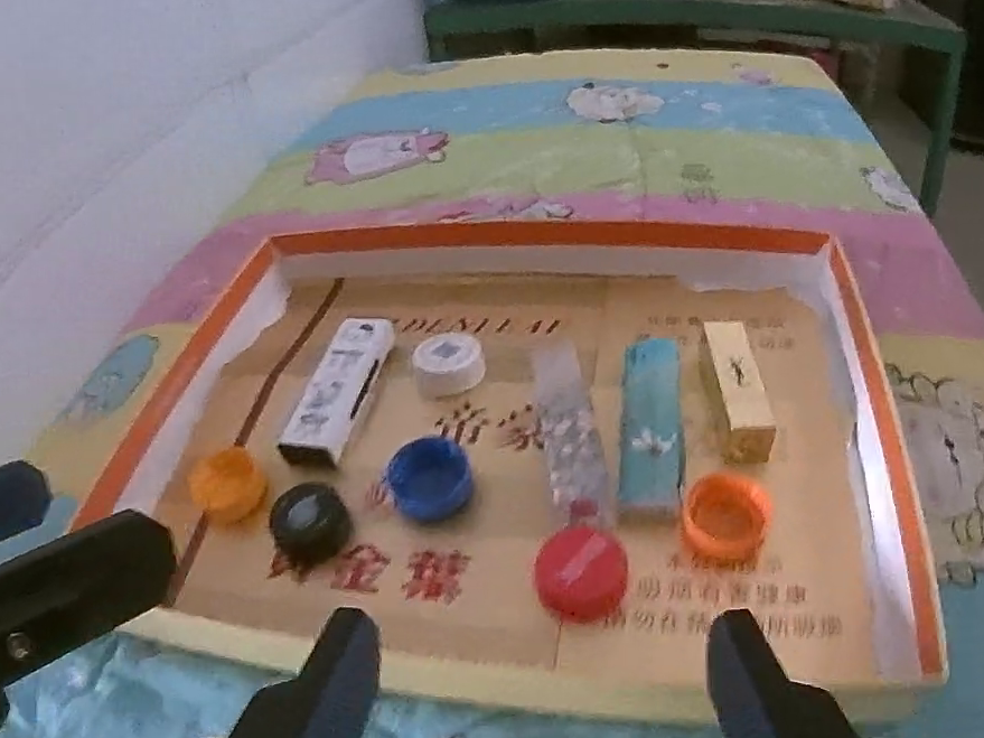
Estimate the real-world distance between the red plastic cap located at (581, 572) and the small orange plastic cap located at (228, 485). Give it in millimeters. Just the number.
143
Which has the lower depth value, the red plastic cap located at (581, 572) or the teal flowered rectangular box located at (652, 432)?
red plastic cap
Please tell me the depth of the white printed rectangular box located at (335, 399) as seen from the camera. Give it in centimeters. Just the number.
27.2
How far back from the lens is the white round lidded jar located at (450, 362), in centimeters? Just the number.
27.9
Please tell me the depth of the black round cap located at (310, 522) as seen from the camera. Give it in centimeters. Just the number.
23.4
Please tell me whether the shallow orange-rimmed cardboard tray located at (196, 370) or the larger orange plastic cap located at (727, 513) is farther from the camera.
shallow orange-rimmed cardboard tray
